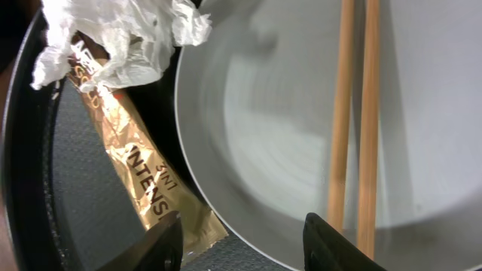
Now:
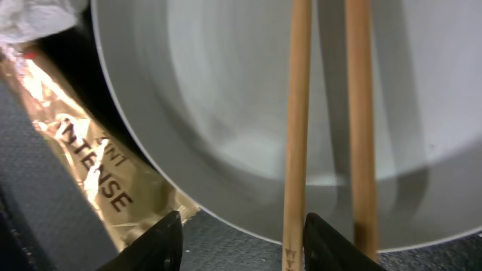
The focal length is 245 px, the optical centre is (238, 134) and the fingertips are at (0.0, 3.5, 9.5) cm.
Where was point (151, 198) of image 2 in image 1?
[190, 220]
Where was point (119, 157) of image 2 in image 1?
[171, 183]
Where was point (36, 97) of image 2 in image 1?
[113, 127]
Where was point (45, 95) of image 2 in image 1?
[121, 126]
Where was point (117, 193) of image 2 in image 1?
[165, 212]
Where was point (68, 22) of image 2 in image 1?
[155, 78]
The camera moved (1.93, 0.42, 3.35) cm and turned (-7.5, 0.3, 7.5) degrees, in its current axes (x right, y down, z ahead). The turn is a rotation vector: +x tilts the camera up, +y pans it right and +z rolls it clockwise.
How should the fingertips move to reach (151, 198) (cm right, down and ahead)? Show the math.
In image 1: (190, 220)
Lens distortion: small
With the camera's turn undone = (190, 220) rotated by (7.5, -0.3, -7.5) degrees = (200, 191)
Parallax in x = 200 − 151 = 49 px
Pixels from centre = 200 − 238 = -38 px
Depth = (focal length × move right − pixels from centre × move ahead) / parallax = (245 × 1.93 − (-38) × 3.35) / 49 = (472.85 − (-127.3)) / 49 = 600.15 / 49 = 12.2 cm
Right of the camera = (x − centre x) × depth / focal length = (151 − 238) × 12.2 / 245 = -4.3 cm
Down from the camera = (y − centre y) × depth / focal length = (198 − 134) × 12.2 / 245 = 3.2 cm
From the fingertips = (right, down, depth) − fingertips = (-4.3, 3.2, 12.2) − (0.0, 3.5, 9.5) = (-4.3, -0.3, 2.7) cm
Between the fingers? no
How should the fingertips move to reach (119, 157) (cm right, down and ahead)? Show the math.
In image 1: (171, 183)
Lens distortion: small
With the camera's turn undone = (171, 183) rotated by (7.5, -0.3, -7.5) degrees = (176, 159)
Parallax in x = 176 − 119 = 57 px
Pixels from centre = 176 − 238 = -62 px
Depth = (focal length × move right − pixels from centre × move ahead) / parallax = (245 × 1.93 − (-62) × 3.35) / 57 = (472.85 − (-207.7)) / 57 = 680.55 / 57 = 11.9 cm
Right of the camera = (x − centre x) × depth / focal length = (119 − 238) × 11.9 / 245 = -5.8 cm
Down from the camera = (y − centre y) × depth / focal length = (157 − 134) × 11.9 / 245 = 1.1 cm
From the fingertips = (right, down, depth) − fingertips = (-5.8, 1.1, 11.9) − (0.0, 3.5, 9.5) = (-5.8, -2.4, 2.4) cm
Between the fingers? no
